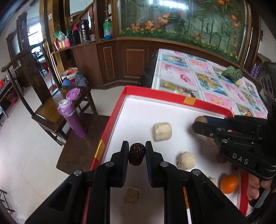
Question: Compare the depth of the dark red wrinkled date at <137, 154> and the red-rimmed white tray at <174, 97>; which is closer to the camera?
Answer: the dark red wrinkled date

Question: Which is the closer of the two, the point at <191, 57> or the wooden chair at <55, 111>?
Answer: the point at <191, 57>

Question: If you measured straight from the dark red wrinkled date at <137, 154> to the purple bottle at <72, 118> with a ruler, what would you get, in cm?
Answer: approx. 37.1 centimetres

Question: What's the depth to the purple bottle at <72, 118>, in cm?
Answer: approx. 37.1 centimetres

